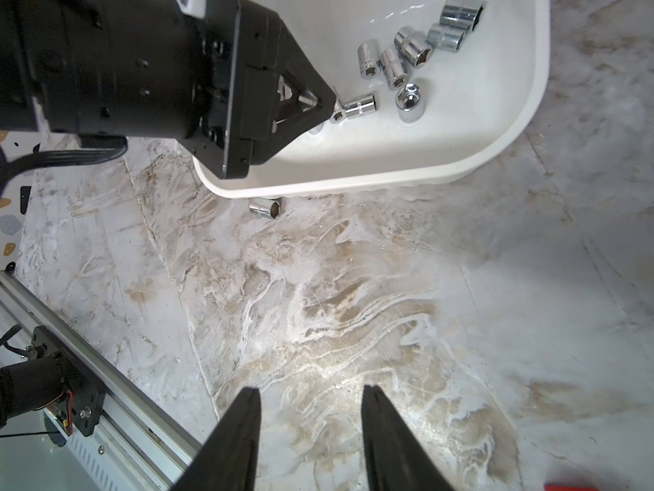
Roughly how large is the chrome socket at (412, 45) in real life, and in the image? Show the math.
Physical size ≈ 3.2 cm
Opposite edges: (398, 31), (427, 60)
Size in pixels = √((427 - 398)² + (60 - 31)²) = 41 px
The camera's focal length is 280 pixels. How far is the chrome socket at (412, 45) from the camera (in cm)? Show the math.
Distance = focal length · physical size / size in pixels = 280 · 3.2 / 41 = 21.9 cm
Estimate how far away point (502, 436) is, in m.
0.187
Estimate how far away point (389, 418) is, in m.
0.076
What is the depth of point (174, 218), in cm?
33.8
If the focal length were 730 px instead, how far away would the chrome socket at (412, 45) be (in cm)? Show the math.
Distance = focal length · physical size / size in pixels = 730 · 3.2 / 41 = 57.0 cm
